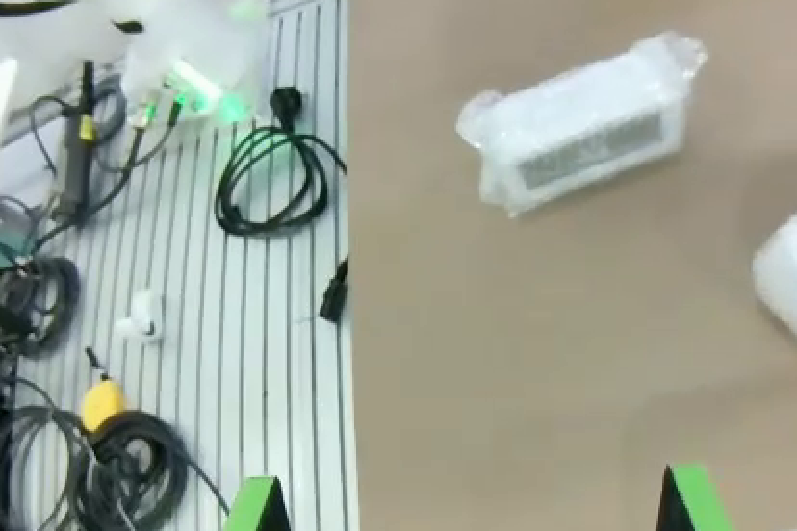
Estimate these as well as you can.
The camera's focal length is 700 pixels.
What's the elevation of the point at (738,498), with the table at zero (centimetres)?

About 0.0 centimetres.

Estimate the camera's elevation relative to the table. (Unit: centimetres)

About 47.6 centimetres.

